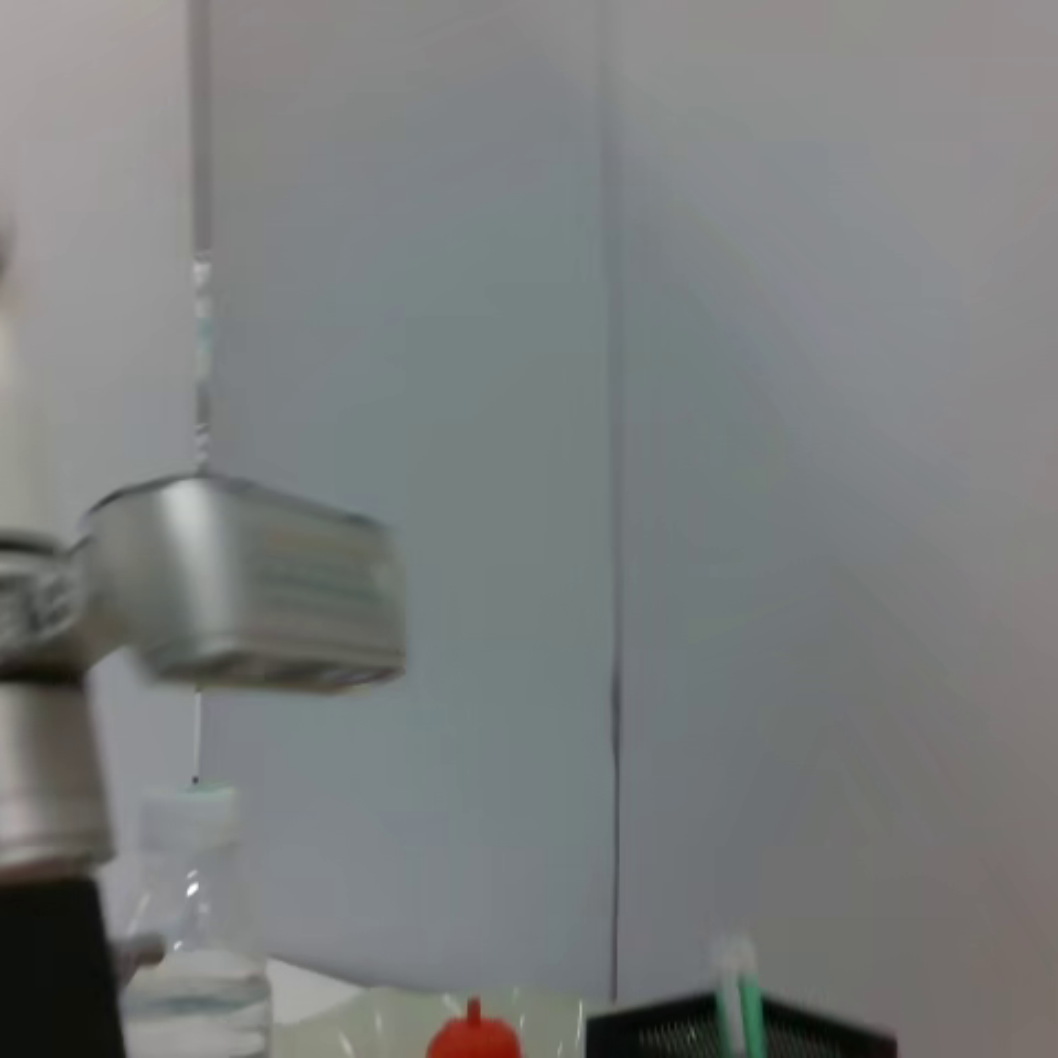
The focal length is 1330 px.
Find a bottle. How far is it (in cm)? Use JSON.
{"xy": [201, 1003], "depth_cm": 43.8}
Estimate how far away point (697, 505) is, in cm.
73.6
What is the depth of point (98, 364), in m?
0.976
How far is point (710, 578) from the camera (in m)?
0.727
